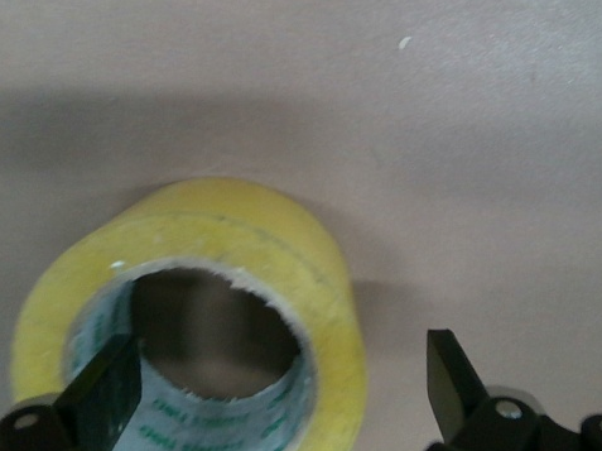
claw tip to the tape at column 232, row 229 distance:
5 centimetres
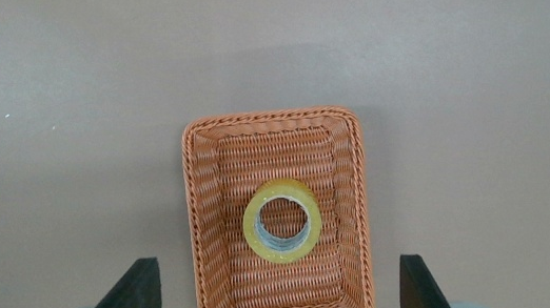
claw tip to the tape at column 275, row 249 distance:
44 centimetres
